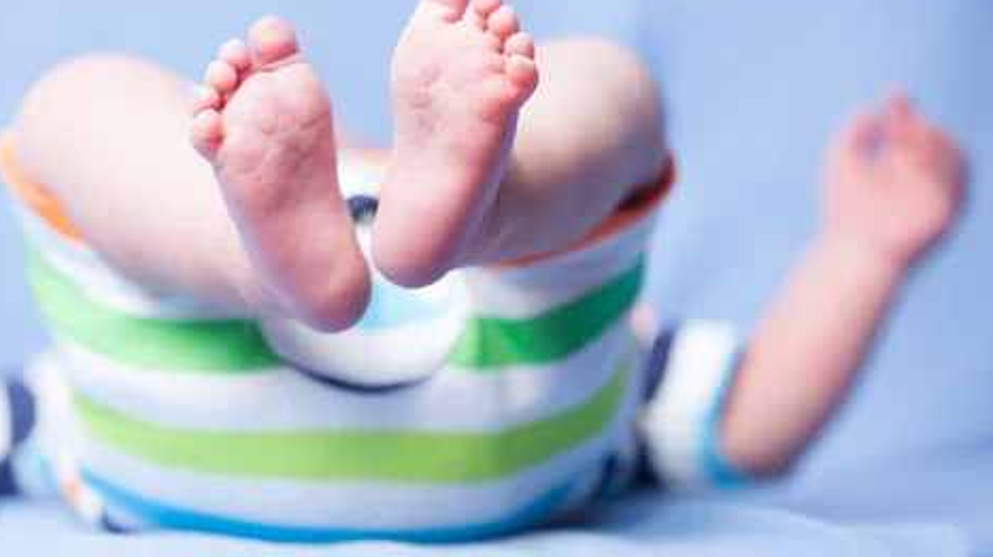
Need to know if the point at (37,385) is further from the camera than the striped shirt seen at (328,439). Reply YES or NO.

YES

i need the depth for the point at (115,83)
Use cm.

approx. 88 cm

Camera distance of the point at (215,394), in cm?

approx. 86 cm

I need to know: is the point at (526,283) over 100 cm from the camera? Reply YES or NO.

NO

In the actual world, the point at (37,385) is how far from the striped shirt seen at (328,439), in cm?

approx. 20 cm

